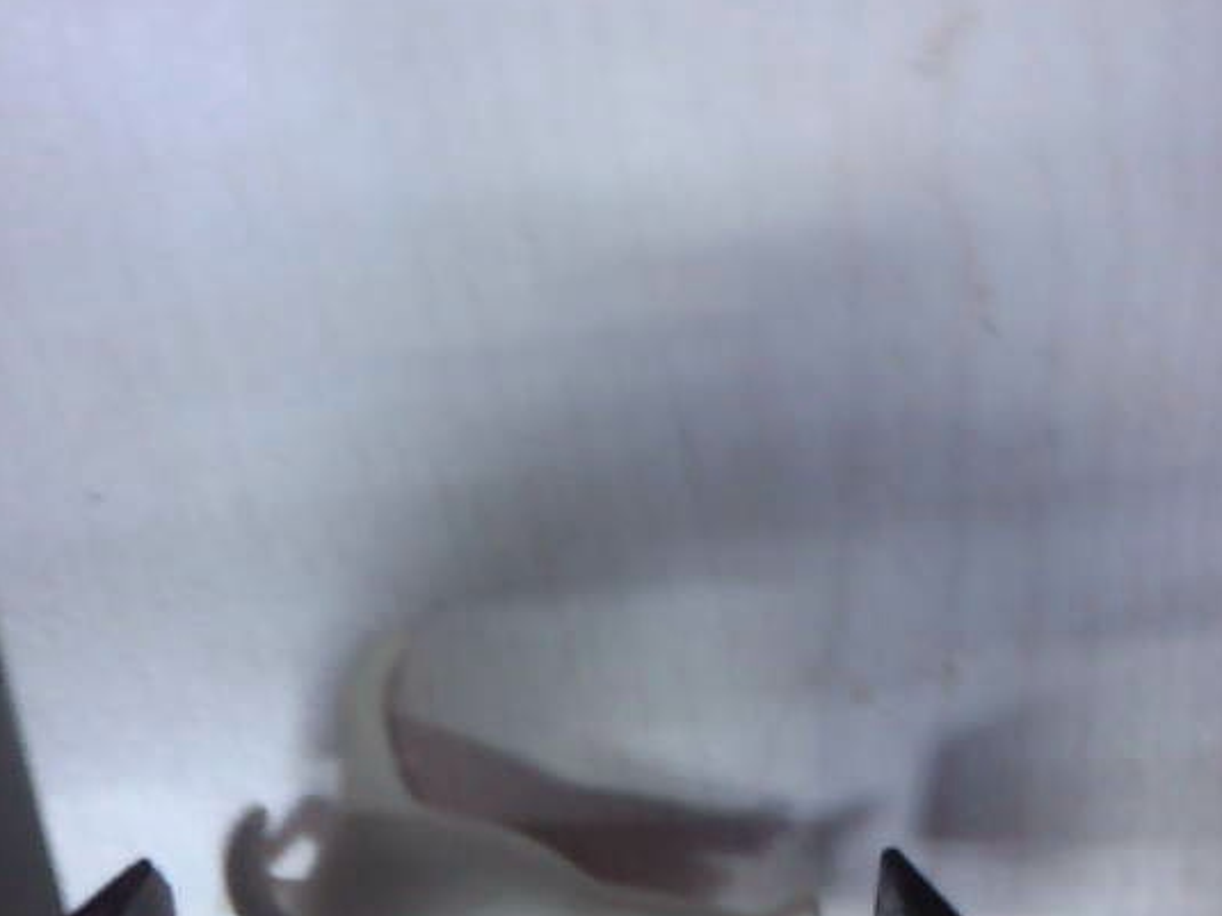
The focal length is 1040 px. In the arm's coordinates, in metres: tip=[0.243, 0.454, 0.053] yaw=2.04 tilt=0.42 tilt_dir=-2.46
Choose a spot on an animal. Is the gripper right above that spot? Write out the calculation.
Animal: at (478, 889)
Spot straight below the gripper: (559, 785)
Gap right in the picture ≈ -0.007 m
Gap up in the picture ≈ -0.007 m
Picture right, in the arm's axes = (cos(yaw), sin(yaw)) = (cos(2.04), sin(2.04)) = (-0.452, 0.892)
Picture up, in the arm's axes = (-sin(yaw), cos(yaw)) = (-0.892, -0.452)
Move = gap right · picture right + gap up · picture up = -0.007 · (-0.452, 0.892) + (-0.007) · (-0.892, -0.452) = (0.009, -0.003) m
Target = tip + move = (0.243, 0.454) + (0.009, -0.003) = (0.252, 0.451) m
Distance to move = √(0.009² + (-0.003)²) = 0.009 m
Lined up (within 0.02 m)? 0.009 < 0.02, so yes
